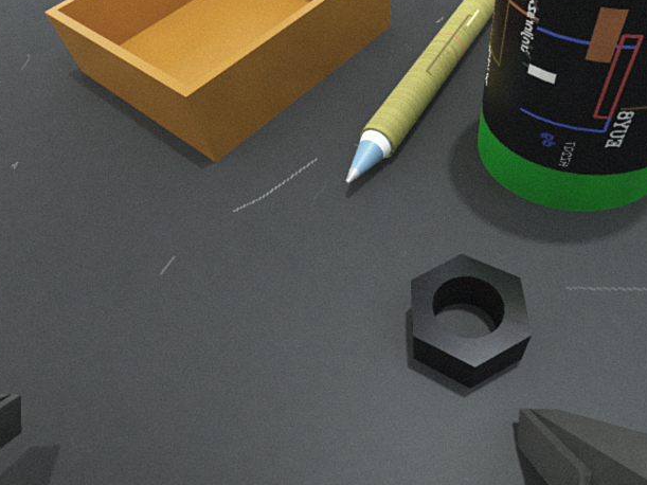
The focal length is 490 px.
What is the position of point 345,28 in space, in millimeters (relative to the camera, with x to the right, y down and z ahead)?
(9, -83, 192)

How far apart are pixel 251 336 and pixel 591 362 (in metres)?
0.085

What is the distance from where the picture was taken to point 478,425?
4.43 inches

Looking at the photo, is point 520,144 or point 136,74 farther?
point 136,74

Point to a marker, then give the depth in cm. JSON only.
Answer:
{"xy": [423, 81], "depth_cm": 16.8}

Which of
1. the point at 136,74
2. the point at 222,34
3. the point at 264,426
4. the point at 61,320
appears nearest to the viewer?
the point at 264,426

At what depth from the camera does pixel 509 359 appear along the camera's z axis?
115mm

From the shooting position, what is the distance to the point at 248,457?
11.6cm

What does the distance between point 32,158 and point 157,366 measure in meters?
0.116

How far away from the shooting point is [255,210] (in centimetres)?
16.1

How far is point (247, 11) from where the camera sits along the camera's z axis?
0.232 m

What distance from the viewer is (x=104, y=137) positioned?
197mm

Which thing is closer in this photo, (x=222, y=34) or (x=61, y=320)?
(x=61, y=320)

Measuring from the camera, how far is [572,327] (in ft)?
0.402

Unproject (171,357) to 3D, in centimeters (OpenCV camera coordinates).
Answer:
(-4.2, 3.1, 13.5)

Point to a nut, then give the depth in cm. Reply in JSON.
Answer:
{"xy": [480, 293], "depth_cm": 12.4}

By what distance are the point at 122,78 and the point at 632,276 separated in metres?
0.184

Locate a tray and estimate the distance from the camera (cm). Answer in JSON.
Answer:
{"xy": [209, 37], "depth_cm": 22.3}

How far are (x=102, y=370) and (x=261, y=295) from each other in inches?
1.87

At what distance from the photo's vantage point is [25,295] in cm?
15.5
